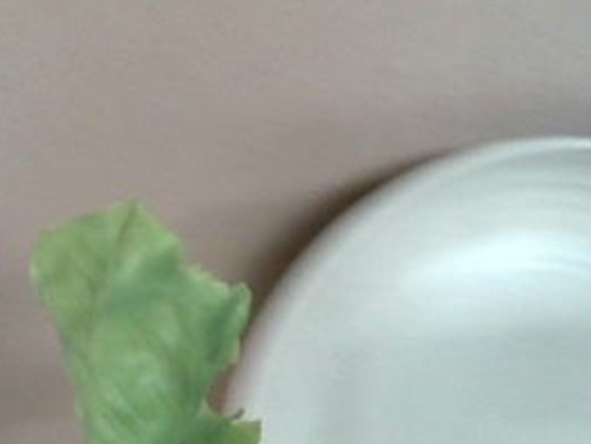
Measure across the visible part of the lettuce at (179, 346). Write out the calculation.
Real size: about 3.3 cm
Endpoints: (73, 380), (245, 326)
Size in pixels = sqrt((245 - 73)^2 + (380 - 326)^2) = 180 px
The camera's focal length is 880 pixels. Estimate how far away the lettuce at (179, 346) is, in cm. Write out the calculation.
Depth = focal length * real size / size in pixels = 880 * 3.3 / 180 = 16.1 cm
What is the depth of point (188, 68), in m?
0.269
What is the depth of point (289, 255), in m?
0.274
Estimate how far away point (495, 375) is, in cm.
27.1
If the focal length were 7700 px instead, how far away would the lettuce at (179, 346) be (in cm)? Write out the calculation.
Depth = focal length * real size / size in pixels = 7700 * 3.3 / 180 = 141.2 cm
